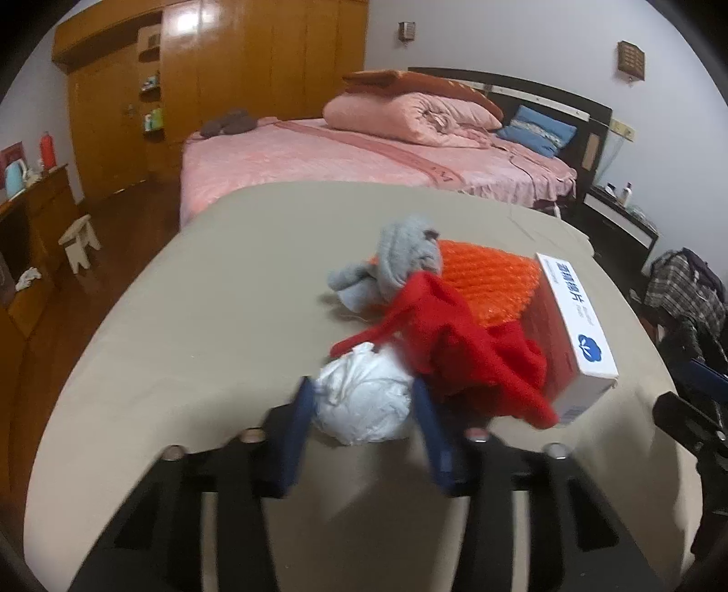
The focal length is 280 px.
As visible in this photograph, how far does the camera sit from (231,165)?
66.0 cm

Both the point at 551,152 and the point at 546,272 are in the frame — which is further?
the point at 551,152

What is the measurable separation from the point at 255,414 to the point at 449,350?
10.3 cm

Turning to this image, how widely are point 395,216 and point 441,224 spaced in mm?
53

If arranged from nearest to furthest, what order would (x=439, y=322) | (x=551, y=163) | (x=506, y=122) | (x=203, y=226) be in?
1. (x=439, y=322)
2. (x=203, y=226)
3. (x=551, y=163)
4. (x=506, y=122)

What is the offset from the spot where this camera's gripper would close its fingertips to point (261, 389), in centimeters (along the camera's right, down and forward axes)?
(-5.7, 0.9, 1.4)

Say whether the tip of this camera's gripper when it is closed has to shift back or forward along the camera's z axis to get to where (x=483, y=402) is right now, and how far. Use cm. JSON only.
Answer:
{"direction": "back", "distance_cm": 2.2}

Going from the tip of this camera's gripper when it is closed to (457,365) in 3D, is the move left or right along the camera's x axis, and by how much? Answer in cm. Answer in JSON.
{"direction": "right", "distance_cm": 3.7}

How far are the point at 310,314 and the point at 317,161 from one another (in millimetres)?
646

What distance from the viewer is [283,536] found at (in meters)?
0.09

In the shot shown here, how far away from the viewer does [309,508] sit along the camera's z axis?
101 millimetres

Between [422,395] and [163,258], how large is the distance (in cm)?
27.5

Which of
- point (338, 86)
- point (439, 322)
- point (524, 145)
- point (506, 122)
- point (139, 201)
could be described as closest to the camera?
point (439, 322)

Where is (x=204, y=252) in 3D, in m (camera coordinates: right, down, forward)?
(-0.156, -0.057, 0.237)

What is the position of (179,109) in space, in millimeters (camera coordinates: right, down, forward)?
(-1817, -1972, 1742)

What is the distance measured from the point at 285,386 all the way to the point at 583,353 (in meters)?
0.16

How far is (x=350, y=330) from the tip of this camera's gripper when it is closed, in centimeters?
5.5

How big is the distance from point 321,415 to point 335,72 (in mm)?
3586

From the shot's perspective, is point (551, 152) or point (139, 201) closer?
point (551, 152)

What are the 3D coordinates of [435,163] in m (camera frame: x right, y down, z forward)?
(0.230, -0.471, 0.785)

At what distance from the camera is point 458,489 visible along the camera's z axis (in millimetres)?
61

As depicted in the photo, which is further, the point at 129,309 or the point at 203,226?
the point at 203,226

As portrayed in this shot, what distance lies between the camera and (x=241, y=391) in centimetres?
14.2

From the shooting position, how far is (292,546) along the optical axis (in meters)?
0.09

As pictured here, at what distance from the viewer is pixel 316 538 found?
91 millimetres

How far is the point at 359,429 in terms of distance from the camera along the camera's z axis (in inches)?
4.11

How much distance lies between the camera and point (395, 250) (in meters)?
0.13
